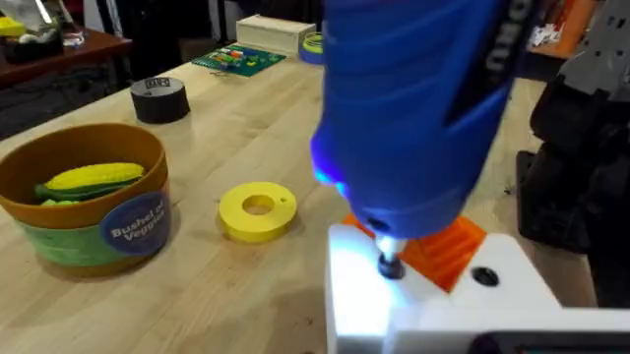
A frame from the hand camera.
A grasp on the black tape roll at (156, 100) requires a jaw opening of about 8.3 cm.
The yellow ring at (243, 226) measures 8.4 cm across.
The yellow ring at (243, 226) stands 1.6 cm high.
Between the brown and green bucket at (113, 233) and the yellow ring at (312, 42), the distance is 72.6 cm.
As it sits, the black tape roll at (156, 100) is 4.9 cm tall.
